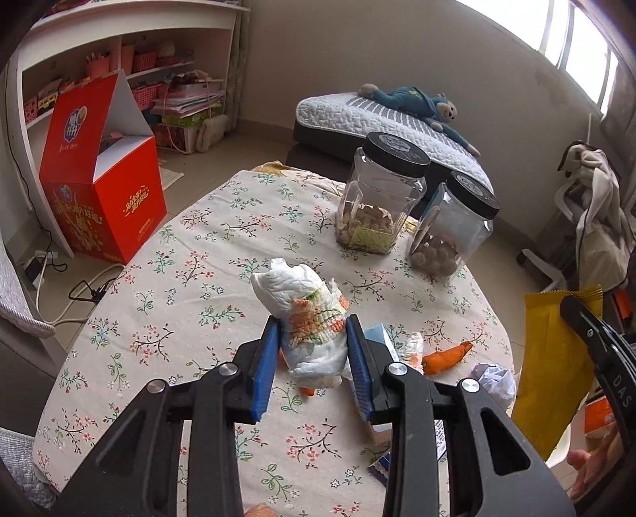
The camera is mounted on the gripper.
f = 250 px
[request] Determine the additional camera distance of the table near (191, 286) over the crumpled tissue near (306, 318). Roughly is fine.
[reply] 17 centimeters
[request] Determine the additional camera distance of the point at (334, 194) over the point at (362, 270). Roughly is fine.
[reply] 9 centimeters
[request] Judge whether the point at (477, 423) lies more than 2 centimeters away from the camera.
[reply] yes
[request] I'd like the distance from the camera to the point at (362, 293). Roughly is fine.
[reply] 32 centimeters
